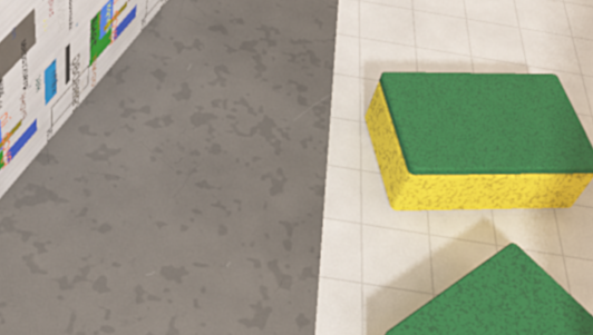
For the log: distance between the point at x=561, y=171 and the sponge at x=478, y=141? Around 4.3 centimetres
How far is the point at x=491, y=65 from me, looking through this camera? Around 53.3 centimetres
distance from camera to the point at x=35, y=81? Around 38.3 centimetres
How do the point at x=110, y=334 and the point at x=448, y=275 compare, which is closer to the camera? The point at x=110, y=334
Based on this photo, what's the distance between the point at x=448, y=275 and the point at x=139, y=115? Around 17.7 centimetres
